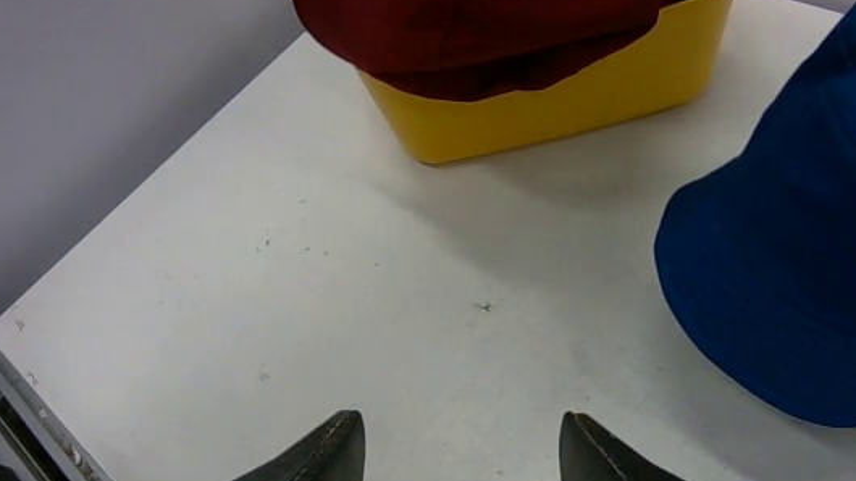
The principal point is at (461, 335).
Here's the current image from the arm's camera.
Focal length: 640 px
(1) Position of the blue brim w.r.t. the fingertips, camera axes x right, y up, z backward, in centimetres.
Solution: 17.7, -0.1, -15.6
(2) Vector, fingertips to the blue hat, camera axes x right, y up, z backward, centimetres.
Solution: 16.0, 5.0, -12.9
